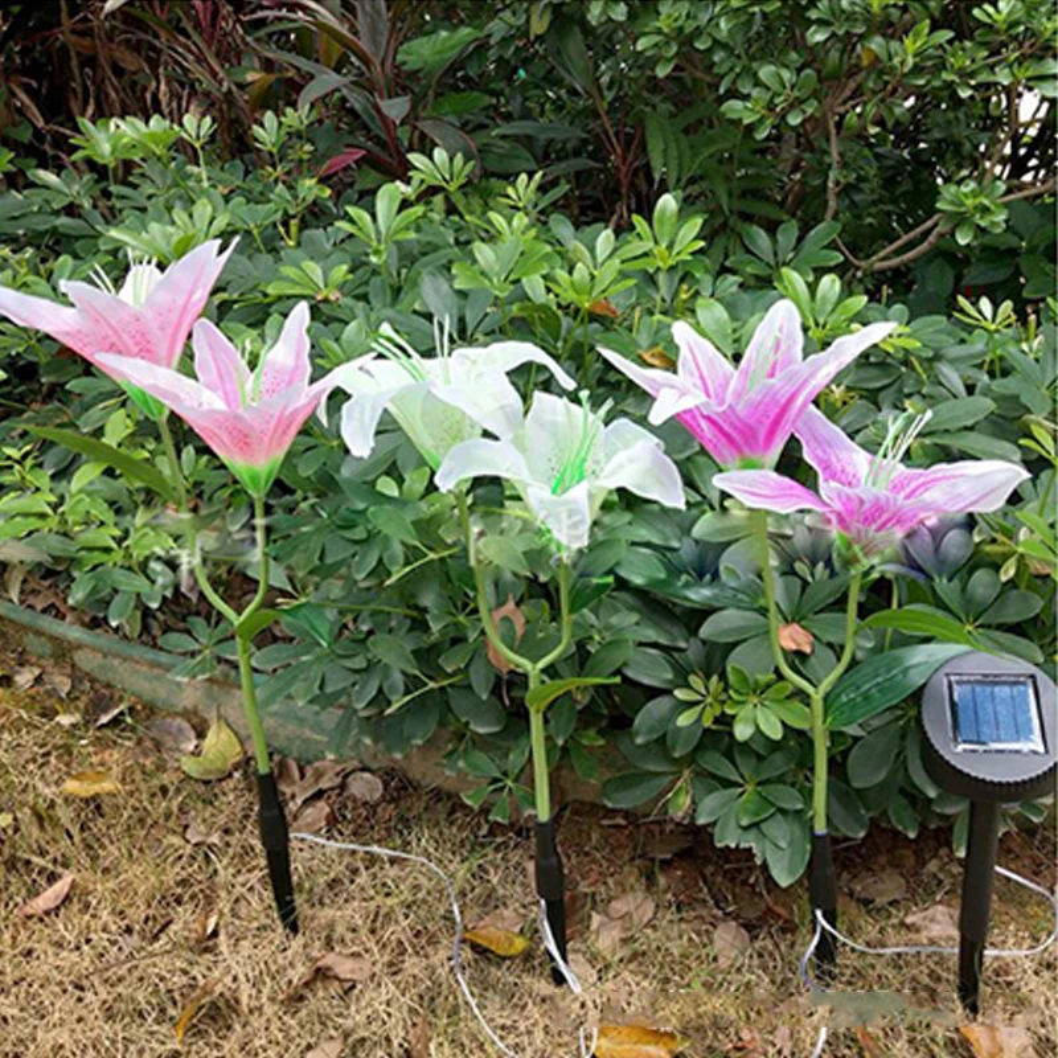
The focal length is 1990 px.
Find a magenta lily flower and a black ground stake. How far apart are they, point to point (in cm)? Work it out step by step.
Magenta lily flower: at (874, 484), depth ≈ 117.0 cm
Black ground stake: at (277, 849), depth ≈ 135.5 cm
Difference across the image ≈ 44.7 cm
Depth difference = 135.5 - 117.0 = 18.5 cm
Distance = √(difference across the image² + depth difference²) = √(44.7² + 18.5²) = 48.4 cm
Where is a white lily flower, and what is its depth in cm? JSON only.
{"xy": [569, 464], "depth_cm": 116.7}
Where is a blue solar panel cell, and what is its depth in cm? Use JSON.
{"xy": [996, 714], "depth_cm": 117.4}
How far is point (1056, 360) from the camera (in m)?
1.472
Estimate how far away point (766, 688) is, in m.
1.329
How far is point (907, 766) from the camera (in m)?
1.339
